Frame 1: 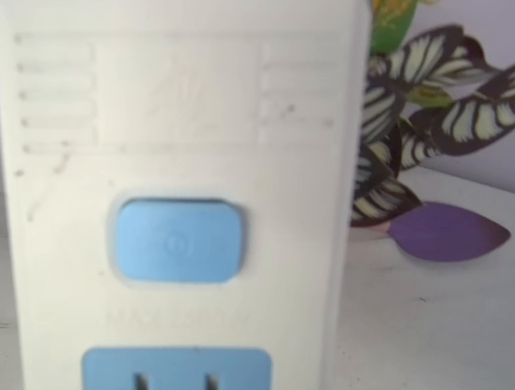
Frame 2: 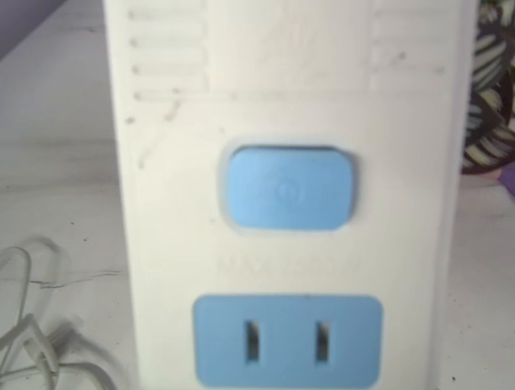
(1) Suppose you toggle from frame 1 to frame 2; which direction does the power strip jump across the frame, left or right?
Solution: right
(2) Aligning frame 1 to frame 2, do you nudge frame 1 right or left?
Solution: right
